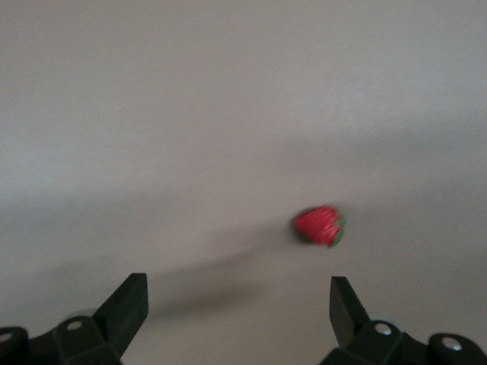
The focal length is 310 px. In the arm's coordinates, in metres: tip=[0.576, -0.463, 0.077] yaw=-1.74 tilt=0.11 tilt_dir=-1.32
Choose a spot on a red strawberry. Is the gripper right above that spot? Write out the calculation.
Red strawberry: pixel (319, 224)
Where the gripper would land: (236, 250)
Offset right in the picture ≈ 0.060 m
Offset up in the picture ≈ 0.023 m
Picture right, in the arm's axes = (cos(yaw), sin(yaw)) = (cos(-1.74), sin(-1.74)) = (-0.168, -0.986)
Picture up, in the arm's axes = (-sin(yaw), cos(yaw)) = (0.986, -0.168)
Move = offset right × picture right + offset up × picture up = 0.060 × (-0.168, -0.986) + 0.023 × (0.986, -0.168) = (0.013, -0.063) m
Target = tip + move = (0.576, -0.463) + (0.013, -0.063) = (0.589, -0.526) m
Distance to move = √(0.013² + (-0.063)²) = 0.064 m
Lined up (within 0.02 m)? 0.064 ≥ 0.02, so no
